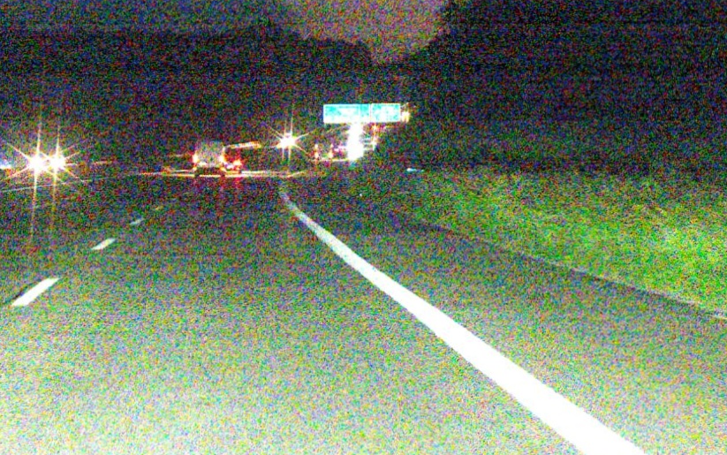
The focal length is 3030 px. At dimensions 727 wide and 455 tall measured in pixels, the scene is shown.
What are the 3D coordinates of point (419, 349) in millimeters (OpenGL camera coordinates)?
(430, -945, -23679)

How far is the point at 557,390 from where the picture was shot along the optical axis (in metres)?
19.6

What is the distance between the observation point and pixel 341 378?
2025cm

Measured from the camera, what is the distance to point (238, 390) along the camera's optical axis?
1915 cm

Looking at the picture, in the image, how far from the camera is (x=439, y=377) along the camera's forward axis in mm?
20726

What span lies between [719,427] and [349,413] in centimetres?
213

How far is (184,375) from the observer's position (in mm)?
20656

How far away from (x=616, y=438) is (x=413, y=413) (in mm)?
1704

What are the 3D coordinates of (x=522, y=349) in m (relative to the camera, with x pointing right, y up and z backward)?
(1.25, -0.95, -23.87)

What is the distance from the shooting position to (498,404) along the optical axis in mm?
18610

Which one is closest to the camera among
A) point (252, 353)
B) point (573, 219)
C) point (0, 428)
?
point (0, 428)

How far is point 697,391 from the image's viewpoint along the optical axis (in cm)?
1982

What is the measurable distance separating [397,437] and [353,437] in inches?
9.4

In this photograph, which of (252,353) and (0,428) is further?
(252,353)

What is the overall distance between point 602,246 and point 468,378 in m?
21.8

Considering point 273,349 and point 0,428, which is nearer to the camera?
point 0,428

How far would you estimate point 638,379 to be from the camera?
20.7 m

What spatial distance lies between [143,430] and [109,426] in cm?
35

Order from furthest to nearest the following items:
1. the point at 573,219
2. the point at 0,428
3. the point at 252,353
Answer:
1. the point at 573,219
2. the point at 252,353
3. the point at 0,428

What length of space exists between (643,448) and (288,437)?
1.88 meters

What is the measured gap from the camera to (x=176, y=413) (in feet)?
57.3

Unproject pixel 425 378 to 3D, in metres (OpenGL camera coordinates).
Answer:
(0.42, -1.01, -20.50)
